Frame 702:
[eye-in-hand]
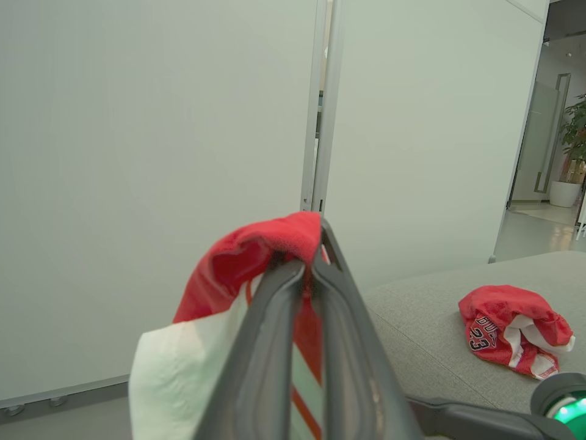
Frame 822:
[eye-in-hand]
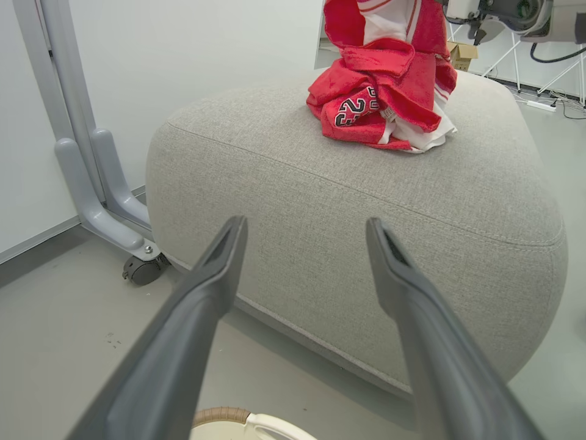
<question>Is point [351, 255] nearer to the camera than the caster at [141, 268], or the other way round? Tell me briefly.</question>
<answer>Closer: point [351, 255]</answer>
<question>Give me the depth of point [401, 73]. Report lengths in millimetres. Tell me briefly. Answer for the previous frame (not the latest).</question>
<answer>I'd say 854 millimeters.</answer>
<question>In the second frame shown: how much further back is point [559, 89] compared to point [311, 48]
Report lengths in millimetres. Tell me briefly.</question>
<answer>The gap is 1405 millimeters.</answer>
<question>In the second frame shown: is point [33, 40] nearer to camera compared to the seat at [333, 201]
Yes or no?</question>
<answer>No</answer>
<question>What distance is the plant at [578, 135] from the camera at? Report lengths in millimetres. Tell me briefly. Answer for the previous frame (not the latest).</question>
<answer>It's about 3801 millimeters away.</answer>
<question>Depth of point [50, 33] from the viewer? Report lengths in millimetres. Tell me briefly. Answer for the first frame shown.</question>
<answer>Depth: 493 millimeters.</answer>
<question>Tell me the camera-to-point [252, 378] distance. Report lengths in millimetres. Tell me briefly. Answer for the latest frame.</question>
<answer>Roughly 464 millimeters.</answer>
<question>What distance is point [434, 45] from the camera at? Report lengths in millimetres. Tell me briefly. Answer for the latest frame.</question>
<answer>About 311 millimeters.</answer>
